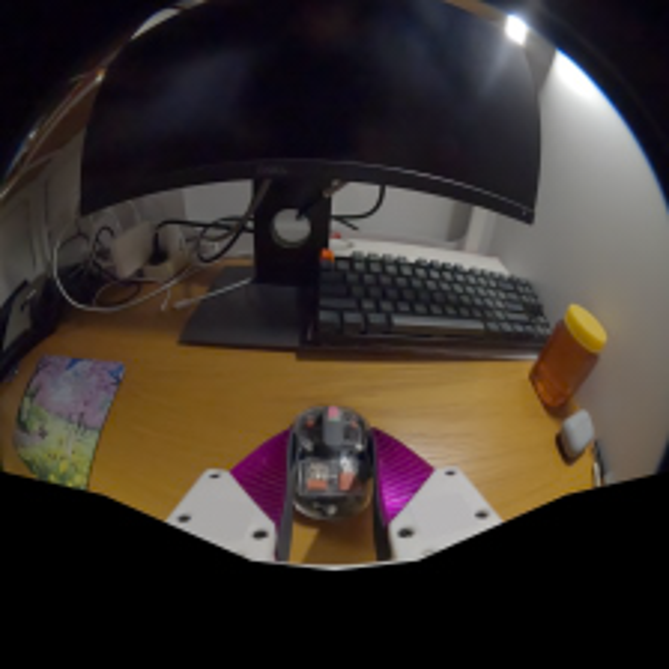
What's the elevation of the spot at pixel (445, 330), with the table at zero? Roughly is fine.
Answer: ~4cm.
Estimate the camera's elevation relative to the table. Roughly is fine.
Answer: ~20cm.
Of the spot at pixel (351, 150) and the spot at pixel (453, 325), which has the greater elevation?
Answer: The spot at pixel (351, 150).
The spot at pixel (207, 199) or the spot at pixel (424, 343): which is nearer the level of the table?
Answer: The spot at pixel (424, 343).
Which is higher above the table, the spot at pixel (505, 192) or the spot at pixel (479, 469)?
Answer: The spot at pixel (505, 192).
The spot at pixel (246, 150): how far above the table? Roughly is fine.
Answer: ~21cm.
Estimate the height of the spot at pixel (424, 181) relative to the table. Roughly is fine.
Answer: ~19cm.
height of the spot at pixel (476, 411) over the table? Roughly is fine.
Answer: ~0cm.
